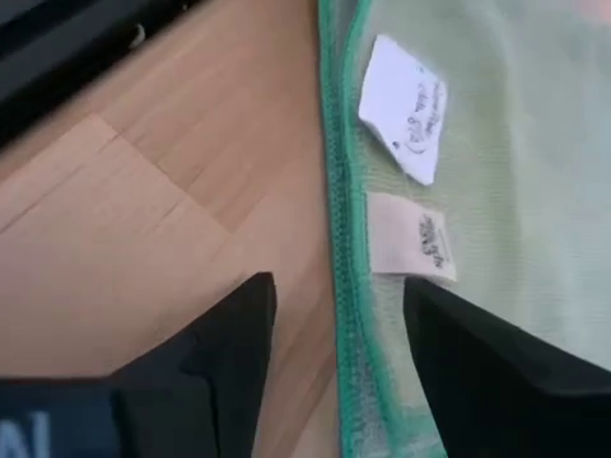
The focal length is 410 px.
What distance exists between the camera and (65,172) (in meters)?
0.093

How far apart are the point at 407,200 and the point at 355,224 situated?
0.085ft

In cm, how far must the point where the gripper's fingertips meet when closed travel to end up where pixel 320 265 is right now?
1.6

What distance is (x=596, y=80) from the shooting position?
0.239 metres

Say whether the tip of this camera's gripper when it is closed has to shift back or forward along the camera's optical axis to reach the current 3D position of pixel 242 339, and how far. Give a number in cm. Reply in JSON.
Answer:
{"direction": "back", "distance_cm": 2.5}

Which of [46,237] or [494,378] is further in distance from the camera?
[46,237]

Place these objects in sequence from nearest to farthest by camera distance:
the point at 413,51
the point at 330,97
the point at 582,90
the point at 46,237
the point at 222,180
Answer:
the point at 46,237
the point at 222,180
the point at 330,97
the point at 413,51
the point at 582,90

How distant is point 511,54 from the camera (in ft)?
0.644

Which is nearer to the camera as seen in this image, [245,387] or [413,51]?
[245,387]

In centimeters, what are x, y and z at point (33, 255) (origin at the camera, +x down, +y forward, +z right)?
(0.6, 8.6, -5.8)

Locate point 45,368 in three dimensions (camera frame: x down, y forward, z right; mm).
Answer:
(29, 83, -53)

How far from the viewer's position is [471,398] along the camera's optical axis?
0.243ft

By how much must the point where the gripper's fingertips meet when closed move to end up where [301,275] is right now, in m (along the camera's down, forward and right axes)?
(-0.005, 0.009, -0.009)

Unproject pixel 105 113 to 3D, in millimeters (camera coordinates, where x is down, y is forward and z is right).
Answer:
(-29, 100, -50)

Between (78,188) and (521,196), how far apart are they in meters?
0.168

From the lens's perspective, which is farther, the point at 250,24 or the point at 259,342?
the point at 250,24

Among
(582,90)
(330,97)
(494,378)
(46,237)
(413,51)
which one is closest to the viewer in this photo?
(494,378)

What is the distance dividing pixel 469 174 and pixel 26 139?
5.82 inches

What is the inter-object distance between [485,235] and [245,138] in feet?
0.334

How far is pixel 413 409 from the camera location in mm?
121

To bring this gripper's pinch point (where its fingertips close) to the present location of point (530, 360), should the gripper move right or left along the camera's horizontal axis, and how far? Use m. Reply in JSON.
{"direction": "right", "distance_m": 0.027}

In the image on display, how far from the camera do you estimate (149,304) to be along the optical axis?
0.096 metres

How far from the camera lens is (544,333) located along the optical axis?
167 millimetres

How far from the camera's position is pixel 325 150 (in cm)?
13.3

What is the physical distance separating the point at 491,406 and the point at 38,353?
8.7cm

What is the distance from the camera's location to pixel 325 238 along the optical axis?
0.411 ft

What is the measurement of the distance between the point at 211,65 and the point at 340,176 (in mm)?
51
